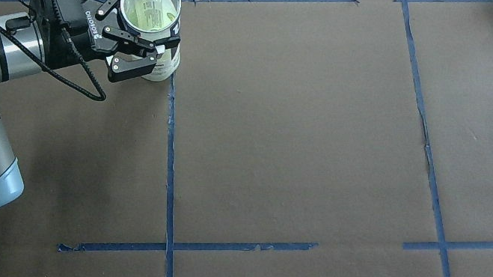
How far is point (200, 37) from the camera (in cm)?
87.2
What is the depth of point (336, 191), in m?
0.788
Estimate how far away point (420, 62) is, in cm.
85.8
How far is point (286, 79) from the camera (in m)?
0.850
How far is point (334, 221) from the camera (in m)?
0.769
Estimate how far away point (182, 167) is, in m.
0.792
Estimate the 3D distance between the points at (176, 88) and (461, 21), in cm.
49.9
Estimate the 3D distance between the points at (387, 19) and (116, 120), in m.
0.486
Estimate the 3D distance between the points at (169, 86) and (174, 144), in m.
0.095
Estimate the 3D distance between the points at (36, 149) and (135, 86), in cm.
18.2
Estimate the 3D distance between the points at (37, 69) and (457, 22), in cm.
69.8
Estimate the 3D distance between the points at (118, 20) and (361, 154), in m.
0.431
